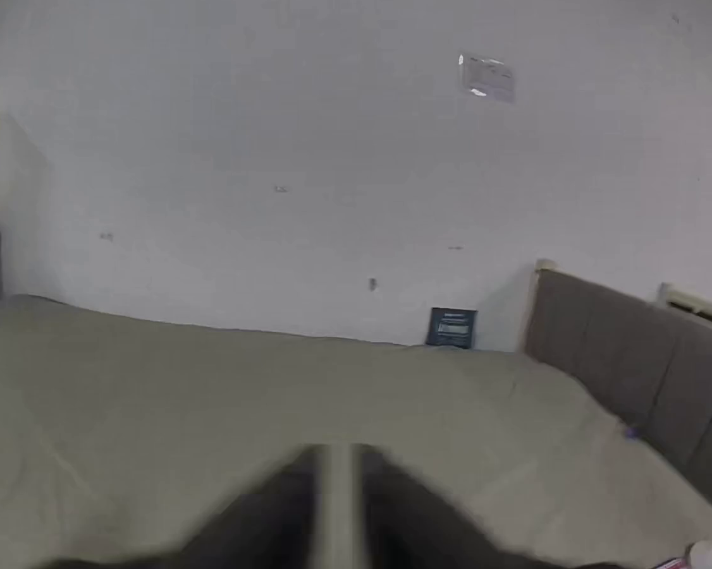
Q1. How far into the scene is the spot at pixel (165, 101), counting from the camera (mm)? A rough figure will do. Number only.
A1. 1023

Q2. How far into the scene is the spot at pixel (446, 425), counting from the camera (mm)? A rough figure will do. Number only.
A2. 683

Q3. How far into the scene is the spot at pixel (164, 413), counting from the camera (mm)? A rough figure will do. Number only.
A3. 582

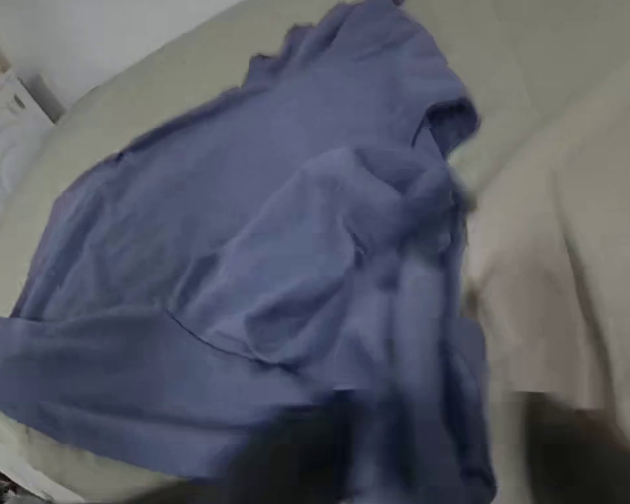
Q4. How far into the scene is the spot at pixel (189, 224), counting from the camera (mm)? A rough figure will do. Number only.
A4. 343

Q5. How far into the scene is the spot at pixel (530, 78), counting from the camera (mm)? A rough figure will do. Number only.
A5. 227

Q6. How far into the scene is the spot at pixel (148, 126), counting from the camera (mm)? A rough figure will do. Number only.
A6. 528

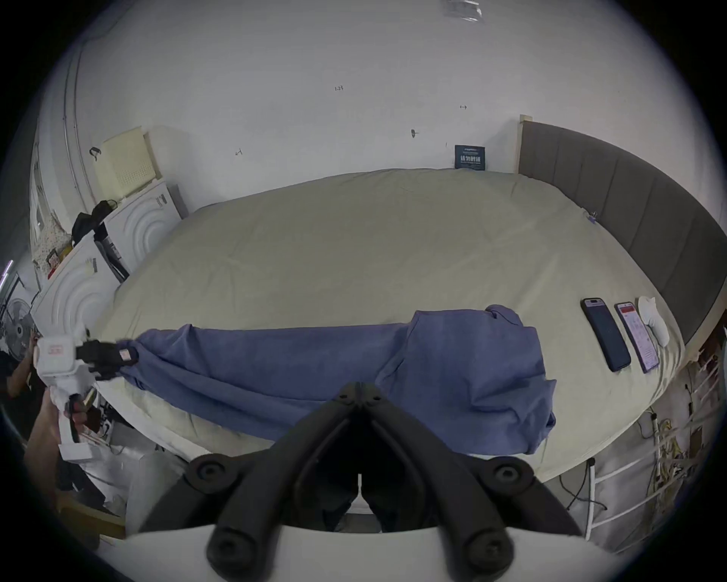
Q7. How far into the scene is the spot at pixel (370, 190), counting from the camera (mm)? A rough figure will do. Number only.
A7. 721

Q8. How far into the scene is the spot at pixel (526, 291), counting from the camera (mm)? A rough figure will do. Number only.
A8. 300

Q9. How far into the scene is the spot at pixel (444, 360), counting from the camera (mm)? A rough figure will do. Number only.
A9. 207

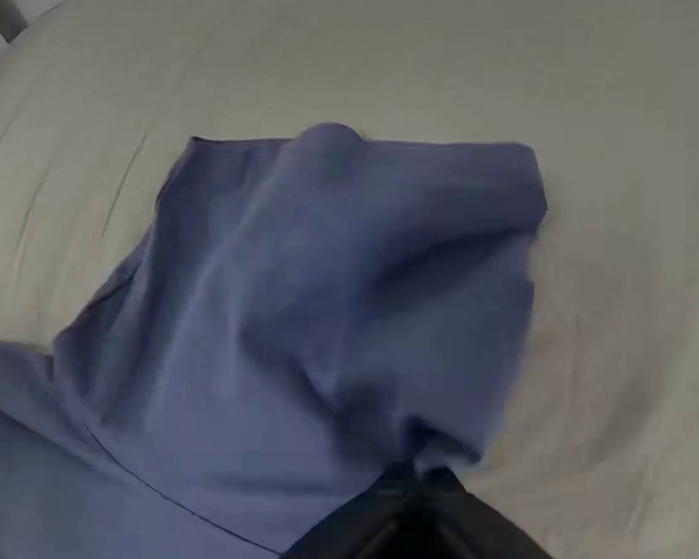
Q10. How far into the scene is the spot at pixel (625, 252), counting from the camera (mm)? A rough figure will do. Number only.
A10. 115

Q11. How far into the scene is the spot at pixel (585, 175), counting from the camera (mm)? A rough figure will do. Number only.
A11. 131

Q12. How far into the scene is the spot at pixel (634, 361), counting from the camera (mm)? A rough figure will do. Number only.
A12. 100

